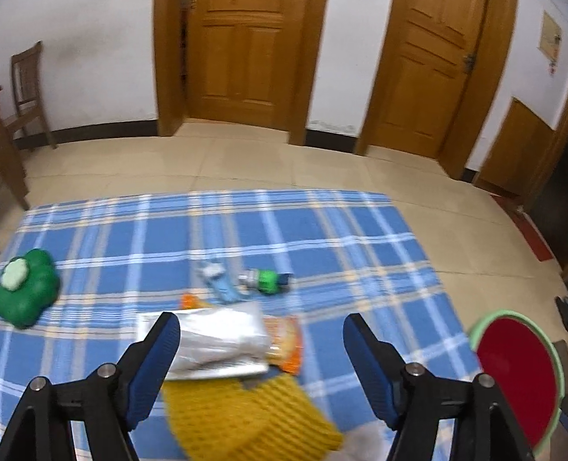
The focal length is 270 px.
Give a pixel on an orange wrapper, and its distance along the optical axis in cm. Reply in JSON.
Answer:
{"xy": [287, 343], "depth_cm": 18.7}

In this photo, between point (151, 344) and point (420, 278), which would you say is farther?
point (420, 278)

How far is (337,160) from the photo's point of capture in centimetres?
163.8

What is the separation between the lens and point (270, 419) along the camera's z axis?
0.473 ft

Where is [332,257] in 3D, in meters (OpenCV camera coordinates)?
(0.053, 0.029, 0.285)

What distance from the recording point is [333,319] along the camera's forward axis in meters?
0.230

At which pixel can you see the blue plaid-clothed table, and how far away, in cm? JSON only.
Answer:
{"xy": [333, 237], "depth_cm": 30.9}

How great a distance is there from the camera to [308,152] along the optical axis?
165.8 cm

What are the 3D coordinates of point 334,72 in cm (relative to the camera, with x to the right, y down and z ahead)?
(31.3, -93.9, 136.5)

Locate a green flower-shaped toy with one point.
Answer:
(25, 286)

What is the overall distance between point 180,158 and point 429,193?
1586 millimetres

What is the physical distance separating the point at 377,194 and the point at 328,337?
25.4 centimetres

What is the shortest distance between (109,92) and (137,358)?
196.5cm

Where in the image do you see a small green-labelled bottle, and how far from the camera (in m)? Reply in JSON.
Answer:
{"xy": [268, 281], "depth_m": 0.228}

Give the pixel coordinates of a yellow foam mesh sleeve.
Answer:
[255,423]

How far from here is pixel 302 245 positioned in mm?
291

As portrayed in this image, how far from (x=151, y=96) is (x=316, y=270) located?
1.724 m

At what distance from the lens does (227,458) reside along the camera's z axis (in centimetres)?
12.2

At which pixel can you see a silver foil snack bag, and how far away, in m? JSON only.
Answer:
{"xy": [220, 340], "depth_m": 0.135}

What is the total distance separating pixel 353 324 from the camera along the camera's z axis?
0.102m

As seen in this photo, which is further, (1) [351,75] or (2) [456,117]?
(2) [456,117]

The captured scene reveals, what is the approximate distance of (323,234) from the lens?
309mm

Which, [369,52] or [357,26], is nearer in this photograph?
[357,26]
